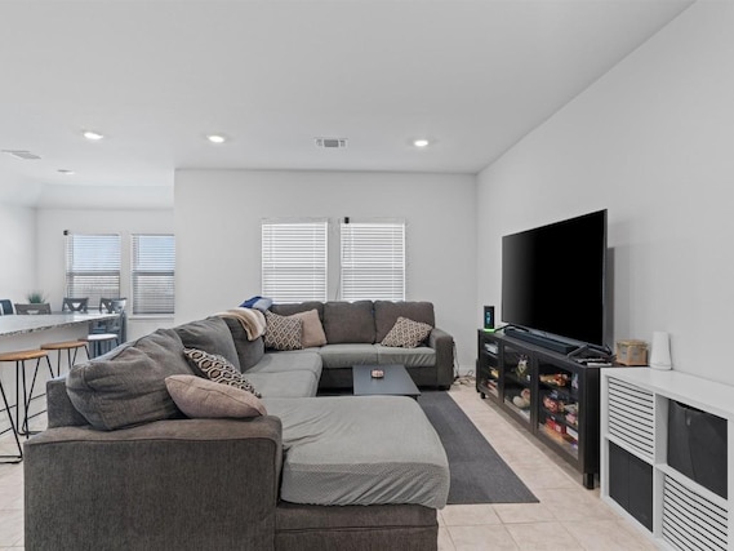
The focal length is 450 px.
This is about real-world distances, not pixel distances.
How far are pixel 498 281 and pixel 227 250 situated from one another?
3285mm

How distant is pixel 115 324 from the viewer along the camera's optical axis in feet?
22.3

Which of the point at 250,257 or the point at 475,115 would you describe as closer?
the point at 475,115

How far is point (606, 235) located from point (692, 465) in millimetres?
1377

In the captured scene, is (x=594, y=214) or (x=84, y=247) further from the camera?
(x=84, y=247)

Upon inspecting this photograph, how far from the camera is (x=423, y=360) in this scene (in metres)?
4.79

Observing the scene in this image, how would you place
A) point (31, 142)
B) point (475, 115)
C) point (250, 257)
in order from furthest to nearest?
point (250, 257)
point (31, 142)
point (475, 115)

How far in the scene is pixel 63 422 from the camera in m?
1.80

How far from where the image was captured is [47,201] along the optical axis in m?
6.92

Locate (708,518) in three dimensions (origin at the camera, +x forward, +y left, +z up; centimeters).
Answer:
(175, -135, -95)

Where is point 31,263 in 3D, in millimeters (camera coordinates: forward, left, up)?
(7020, 5203, 181)

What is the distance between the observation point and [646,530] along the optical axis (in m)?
2.11

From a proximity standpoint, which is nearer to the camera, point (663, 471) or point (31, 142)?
point (663, 471)

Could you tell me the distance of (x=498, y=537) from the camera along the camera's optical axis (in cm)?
213

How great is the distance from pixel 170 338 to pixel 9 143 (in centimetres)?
371

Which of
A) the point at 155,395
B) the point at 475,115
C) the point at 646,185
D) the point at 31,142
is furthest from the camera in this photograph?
the point at 31,142

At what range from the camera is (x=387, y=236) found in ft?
19.0

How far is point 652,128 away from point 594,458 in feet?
6.36

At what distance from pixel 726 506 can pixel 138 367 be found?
2.30 meters

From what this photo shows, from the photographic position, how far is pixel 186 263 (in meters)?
5.56

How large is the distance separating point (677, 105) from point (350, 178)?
386cm

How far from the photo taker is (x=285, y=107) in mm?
3622

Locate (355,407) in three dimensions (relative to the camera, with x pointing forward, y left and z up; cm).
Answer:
(248, 6, -73)
